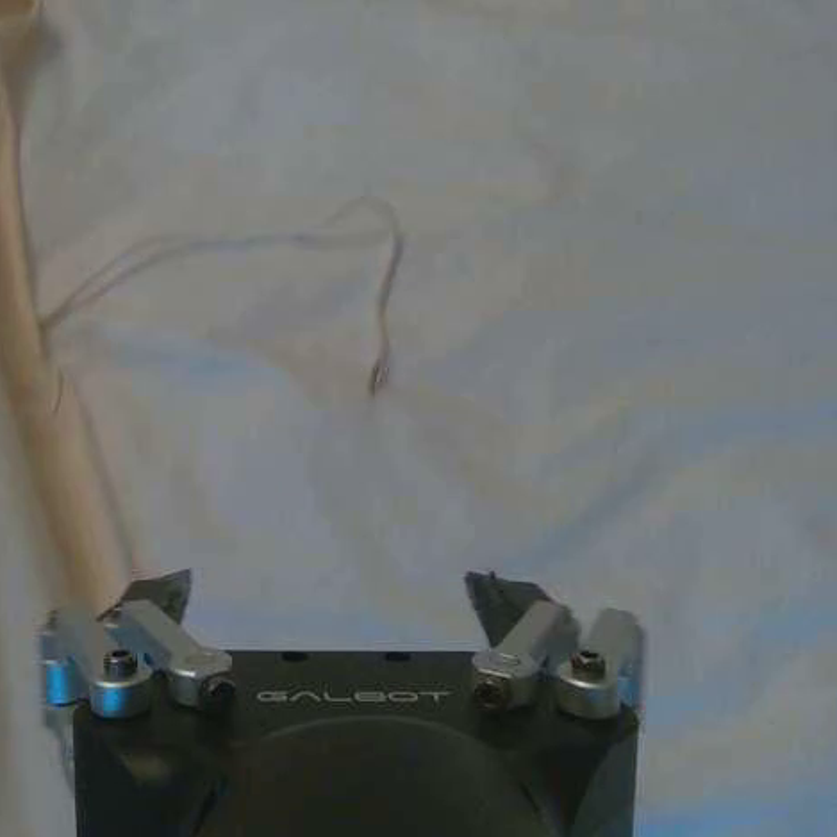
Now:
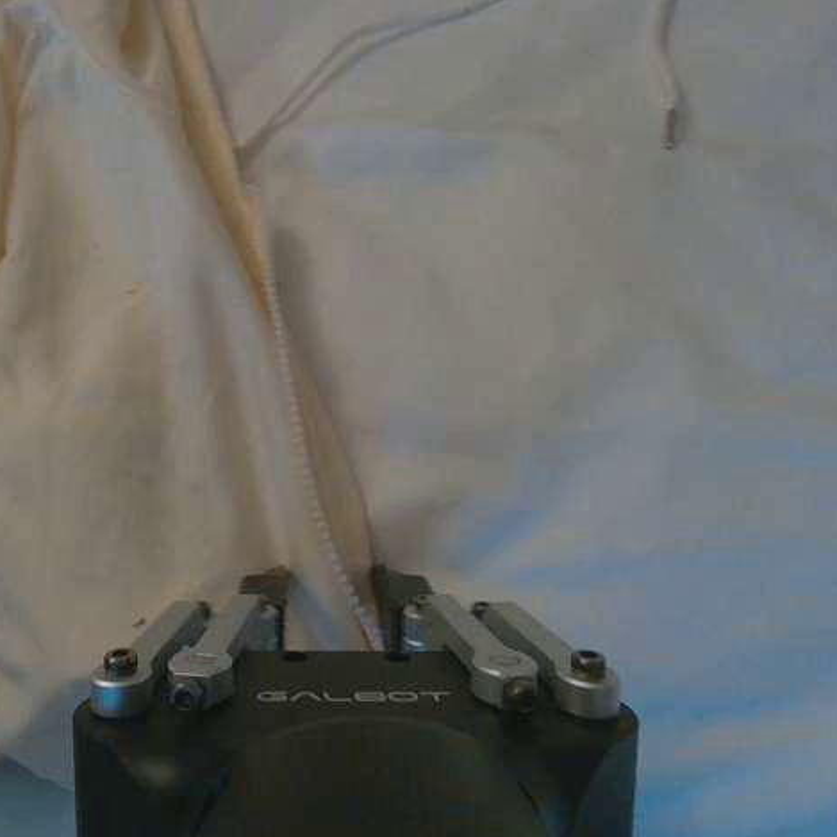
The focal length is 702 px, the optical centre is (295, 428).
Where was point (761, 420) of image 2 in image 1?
[406, 618]
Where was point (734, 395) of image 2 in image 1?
[389, 596]
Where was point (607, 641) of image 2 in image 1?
hidden
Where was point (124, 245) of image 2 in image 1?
out of view
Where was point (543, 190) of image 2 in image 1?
[272, 414]
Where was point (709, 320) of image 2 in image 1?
[379, 535]
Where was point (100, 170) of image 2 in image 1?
out of view
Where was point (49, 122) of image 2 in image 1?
out of view
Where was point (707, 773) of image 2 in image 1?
out of view
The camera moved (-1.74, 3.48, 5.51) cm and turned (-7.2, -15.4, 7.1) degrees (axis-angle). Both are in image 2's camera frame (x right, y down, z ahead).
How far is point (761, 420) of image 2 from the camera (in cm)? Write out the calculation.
Same point in image 1: (406, 618)
Lens distortion: small
With the camera's turn undone = (406, 618) rotated by (7.2, 15.4, -7.1) degrees = (627, 510)
Parallax in x = 627 - 761 = -134 px
Pixels from centre = 627 - 295 = 332 px
Depth = (focal length * move right - pixels from centre * move ahead) / parallax = (702 * (-1.74) - 332 * 5.51) / (-134) = (-1221.48 - 1829.32) / (-134) = -3050.8 / (-134) = 22.8 cm
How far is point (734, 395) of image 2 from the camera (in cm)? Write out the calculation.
Same point in image 1: (389, 596)
Lens distortion: small
With the camera's turn undone = (389, 596) rotated by (7.2, 15.4, -7.1) degrees = (605, 489)
Parallax in x = 605 - 734 = -129 px
Pixels from centre = 605 - 295 = 310 px
Depth = (focal length * move right - pixels from centre * move ahead) / parallax = (702 * (-1.74) - 310 * 5.51) / (-129) = (-1221.48 - 1708.1) / (-129) = -2929.58 / (-129) = 22.7 cm
